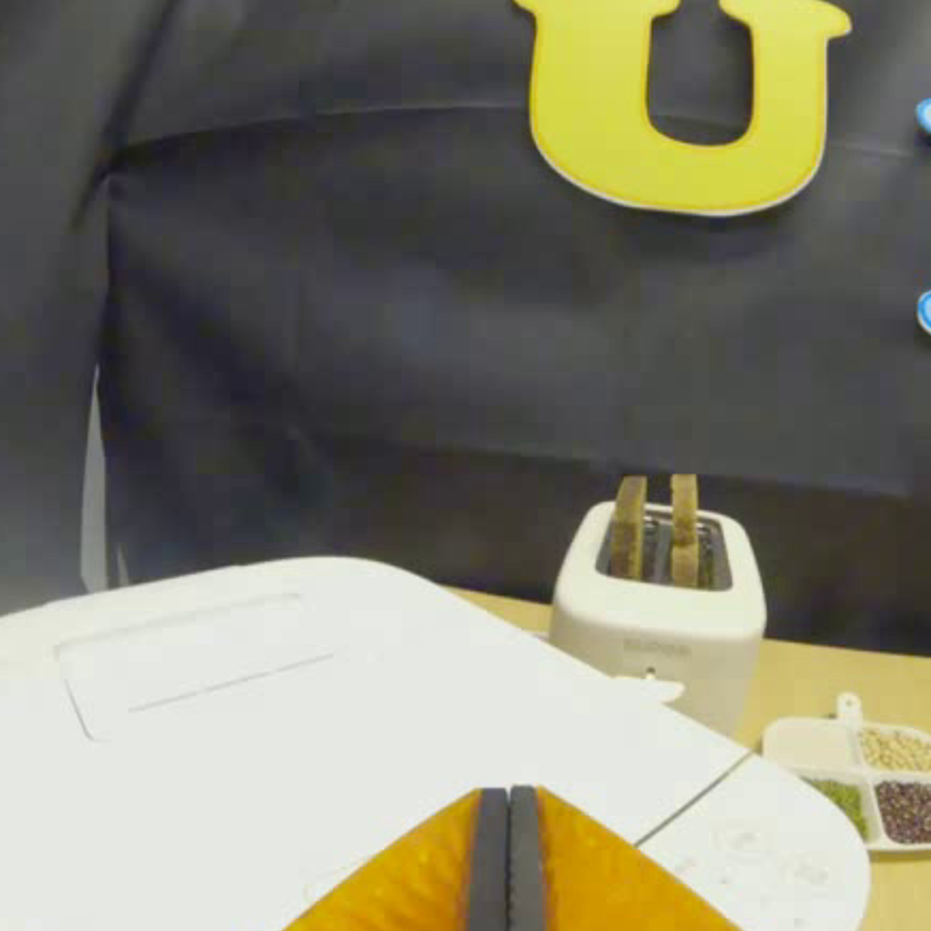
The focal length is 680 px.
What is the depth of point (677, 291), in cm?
61.5
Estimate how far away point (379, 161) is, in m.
0.630
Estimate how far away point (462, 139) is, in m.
0.607
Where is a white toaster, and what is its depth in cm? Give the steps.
Position in the image: (660, 633)
Opposite edges: (556, 588), (760, 634)
Size in the image = √((760 - 556)² + (634 - 588)²) = 209 px
Actual size ≈ 13.3 cm
Distance = focal length · actual size / size in the image = 680 · 13.3 / 209 = 43.3 cm
